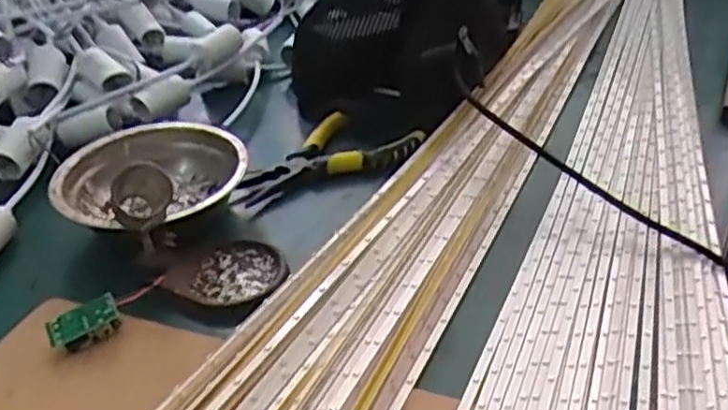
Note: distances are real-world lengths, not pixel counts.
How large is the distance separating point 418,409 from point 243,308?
0.13m

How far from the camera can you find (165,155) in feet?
1.77

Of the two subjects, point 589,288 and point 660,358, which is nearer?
point 660,358

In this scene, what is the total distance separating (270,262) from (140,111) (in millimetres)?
215

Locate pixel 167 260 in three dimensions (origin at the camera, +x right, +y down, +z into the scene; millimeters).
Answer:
(-123, 35, 468)

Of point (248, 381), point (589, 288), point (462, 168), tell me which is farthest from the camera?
point (462, 168)

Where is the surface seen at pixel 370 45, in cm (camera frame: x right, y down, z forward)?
(0.5, -12.9, 59.7)

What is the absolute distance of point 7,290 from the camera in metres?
0.48

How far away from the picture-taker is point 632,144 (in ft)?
1.70

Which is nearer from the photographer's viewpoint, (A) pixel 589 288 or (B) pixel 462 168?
(A) pixel 589 288

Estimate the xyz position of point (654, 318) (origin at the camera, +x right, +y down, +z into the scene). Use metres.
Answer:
(0.164, 0.064, 0.403)

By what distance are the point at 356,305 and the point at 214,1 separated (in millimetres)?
465

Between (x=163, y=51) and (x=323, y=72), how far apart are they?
0.529ft

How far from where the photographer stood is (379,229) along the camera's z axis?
458mm

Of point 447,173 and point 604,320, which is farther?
point 447,173

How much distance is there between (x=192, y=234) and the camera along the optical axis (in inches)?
18.95

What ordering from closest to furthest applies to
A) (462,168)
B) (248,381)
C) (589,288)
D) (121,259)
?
(248,381) → (589,288) → (121,259) → (462,168)

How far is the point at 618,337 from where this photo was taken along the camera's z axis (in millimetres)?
394

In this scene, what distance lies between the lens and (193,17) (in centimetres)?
74.0

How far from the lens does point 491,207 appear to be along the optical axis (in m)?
0.50

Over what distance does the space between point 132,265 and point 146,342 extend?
0.06 m

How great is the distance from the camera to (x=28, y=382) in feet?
1.32

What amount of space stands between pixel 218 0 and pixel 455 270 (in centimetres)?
45.3
